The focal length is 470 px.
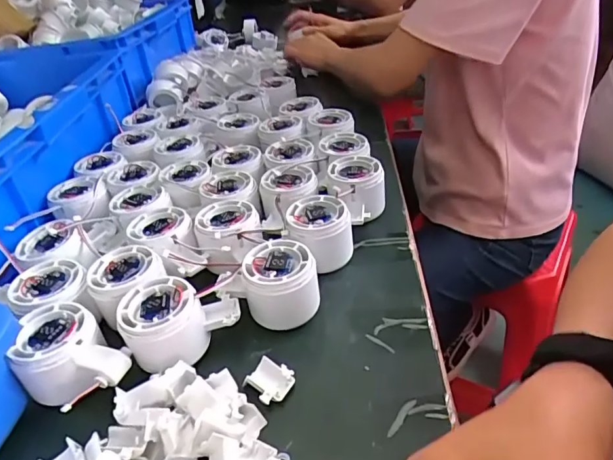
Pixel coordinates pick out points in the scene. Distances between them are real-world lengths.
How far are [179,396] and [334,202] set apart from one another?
0.689ft

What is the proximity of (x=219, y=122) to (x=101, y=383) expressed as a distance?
38.6 cm

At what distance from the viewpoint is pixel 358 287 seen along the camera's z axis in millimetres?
414

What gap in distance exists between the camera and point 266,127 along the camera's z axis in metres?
0.597

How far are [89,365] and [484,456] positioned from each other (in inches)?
10.20

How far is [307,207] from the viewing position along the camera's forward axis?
17.35 inches

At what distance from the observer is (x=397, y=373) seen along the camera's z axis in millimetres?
333

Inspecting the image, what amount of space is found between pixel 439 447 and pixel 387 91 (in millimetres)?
737

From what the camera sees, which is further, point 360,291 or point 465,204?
point 465,204

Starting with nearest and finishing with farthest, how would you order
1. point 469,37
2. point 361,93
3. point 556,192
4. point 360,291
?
point 360,291, point 469,37, point 556,192, point 361,93

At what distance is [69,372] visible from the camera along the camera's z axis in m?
0.333

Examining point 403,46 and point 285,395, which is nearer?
point 285,395

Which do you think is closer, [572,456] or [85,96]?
[572,456]

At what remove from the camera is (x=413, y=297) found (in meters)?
0.391

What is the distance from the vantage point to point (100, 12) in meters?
0.914

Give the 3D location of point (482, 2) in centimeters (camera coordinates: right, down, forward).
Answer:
(24.2, -31.2, 64.2)

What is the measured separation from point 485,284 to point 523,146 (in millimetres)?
232

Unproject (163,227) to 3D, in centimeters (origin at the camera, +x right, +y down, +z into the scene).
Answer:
(-12.9, -0.3, 43.2)

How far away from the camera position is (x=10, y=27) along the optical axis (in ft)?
2.735

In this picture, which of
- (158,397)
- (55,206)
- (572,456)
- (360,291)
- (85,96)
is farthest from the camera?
(85,96)

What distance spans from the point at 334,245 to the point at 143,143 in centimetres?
31.6

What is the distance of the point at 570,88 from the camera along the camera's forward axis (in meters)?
0.695

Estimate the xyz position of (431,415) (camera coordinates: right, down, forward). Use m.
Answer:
(0.081, 0.120, 0.304)
